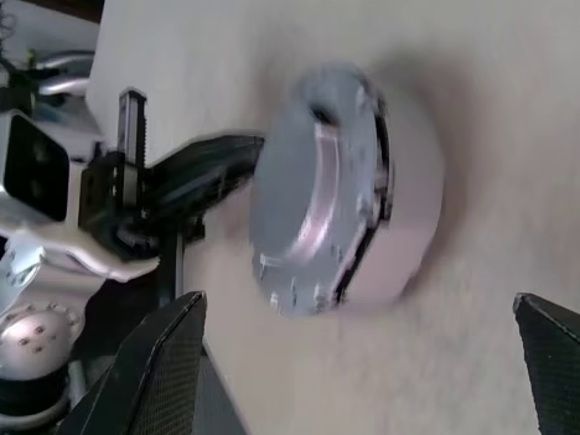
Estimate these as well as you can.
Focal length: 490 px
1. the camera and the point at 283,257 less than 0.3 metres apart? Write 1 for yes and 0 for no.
1
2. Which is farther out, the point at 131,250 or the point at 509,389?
the point at 131,250
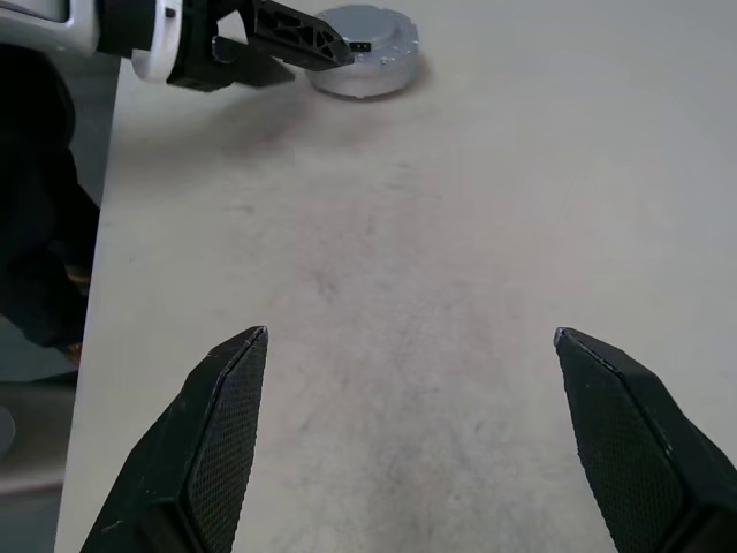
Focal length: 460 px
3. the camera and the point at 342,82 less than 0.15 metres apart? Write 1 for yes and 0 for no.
0
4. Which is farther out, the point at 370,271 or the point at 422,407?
the point at 370,271
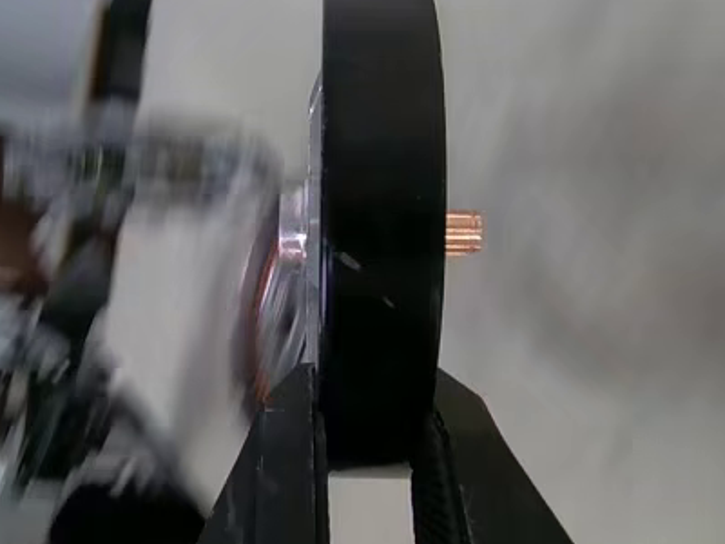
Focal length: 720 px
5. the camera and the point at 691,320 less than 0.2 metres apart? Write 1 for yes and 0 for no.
1
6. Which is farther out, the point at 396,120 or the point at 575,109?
the point at 575,109
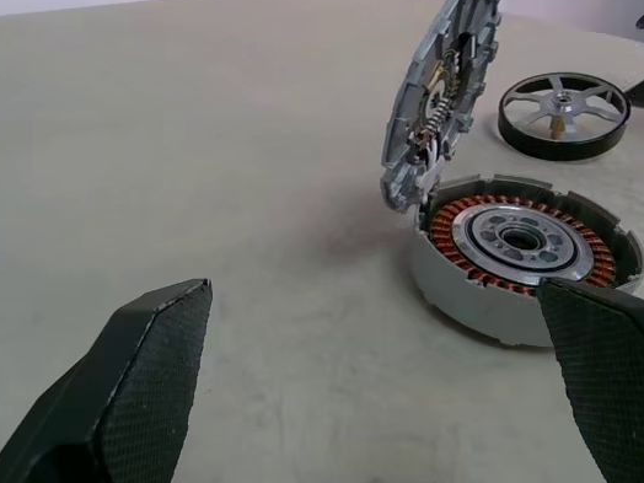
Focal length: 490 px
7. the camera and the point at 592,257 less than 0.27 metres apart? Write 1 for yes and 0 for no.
1
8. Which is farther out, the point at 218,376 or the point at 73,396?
the point at 218,376
